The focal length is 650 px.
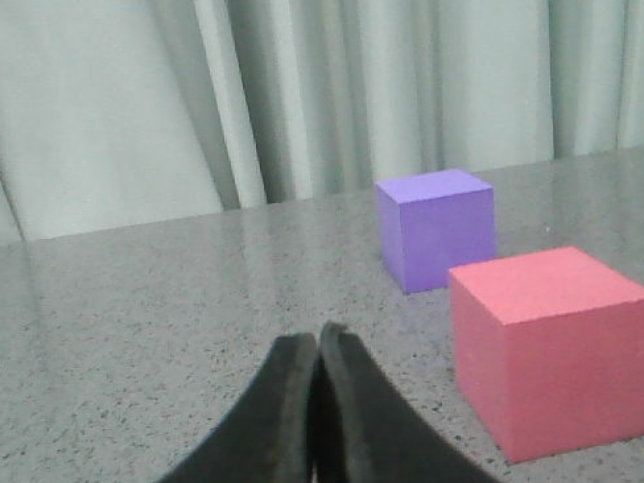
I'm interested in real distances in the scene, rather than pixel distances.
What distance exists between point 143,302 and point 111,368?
0.302ft

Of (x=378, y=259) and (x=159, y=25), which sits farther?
(x=159, y=25)

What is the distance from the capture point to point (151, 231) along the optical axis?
614 mm

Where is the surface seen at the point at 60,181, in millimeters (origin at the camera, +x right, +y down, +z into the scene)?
(-254, -58, 626)

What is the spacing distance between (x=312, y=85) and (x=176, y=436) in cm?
42.6

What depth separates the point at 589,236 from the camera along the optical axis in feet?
1.52

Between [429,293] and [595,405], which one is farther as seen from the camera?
[429,293]

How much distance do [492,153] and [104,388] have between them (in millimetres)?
477

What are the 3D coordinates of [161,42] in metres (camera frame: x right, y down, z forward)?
(-0.149, -0.184, 0.597)

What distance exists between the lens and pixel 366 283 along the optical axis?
1.423 ft

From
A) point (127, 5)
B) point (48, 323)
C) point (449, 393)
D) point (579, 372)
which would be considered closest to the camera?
point (579, 372)

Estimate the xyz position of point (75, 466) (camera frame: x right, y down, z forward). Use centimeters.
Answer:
(-10.6, 9.7, 28.2)

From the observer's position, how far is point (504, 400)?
0.25 meters

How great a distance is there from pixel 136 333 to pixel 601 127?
52.2 cm

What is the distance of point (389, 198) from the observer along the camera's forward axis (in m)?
0.41

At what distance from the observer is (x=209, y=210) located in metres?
0.66

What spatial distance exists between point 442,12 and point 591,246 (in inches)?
12.35

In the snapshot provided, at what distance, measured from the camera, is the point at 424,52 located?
654mm

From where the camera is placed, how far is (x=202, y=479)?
0.07 metres

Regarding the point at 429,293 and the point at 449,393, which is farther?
the point at 429,293

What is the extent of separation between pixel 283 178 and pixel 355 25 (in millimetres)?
170

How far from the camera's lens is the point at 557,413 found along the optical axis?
0.809 feet

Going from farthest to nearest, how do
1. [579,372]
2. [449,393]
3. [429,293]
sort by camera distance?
[429,293] → [449,393] → [579,372]
